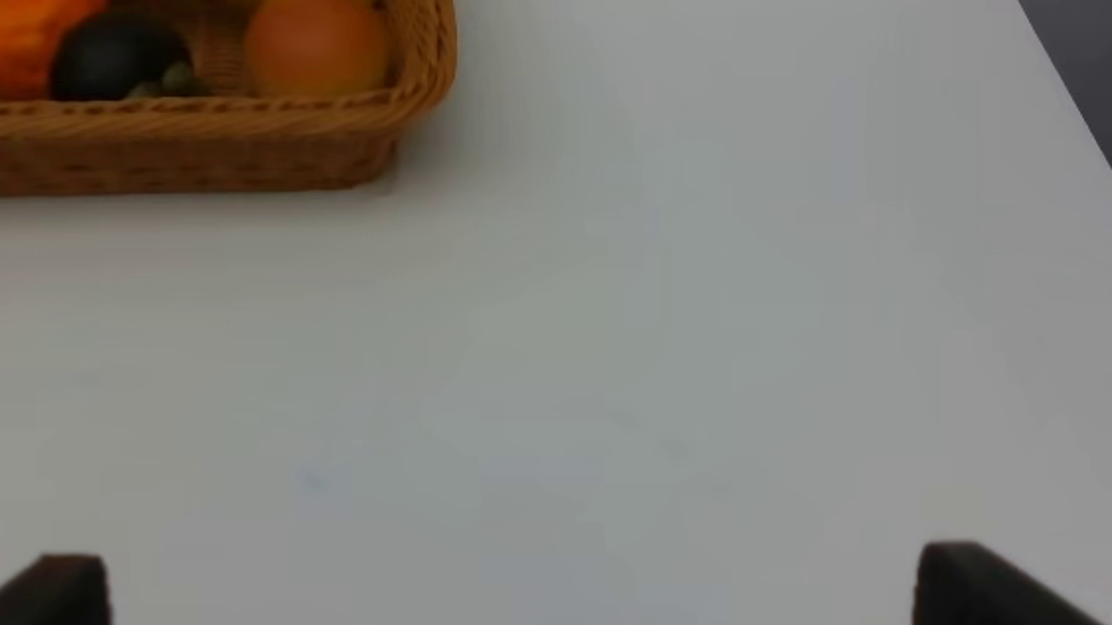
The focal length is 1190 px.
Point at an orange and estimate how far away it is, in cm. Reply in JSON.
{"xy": [317, 40], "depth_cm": 51.2}
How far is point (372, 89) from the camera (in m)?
0.527
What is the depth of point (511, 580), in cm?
41.5
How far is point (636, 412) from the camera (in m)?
0.464
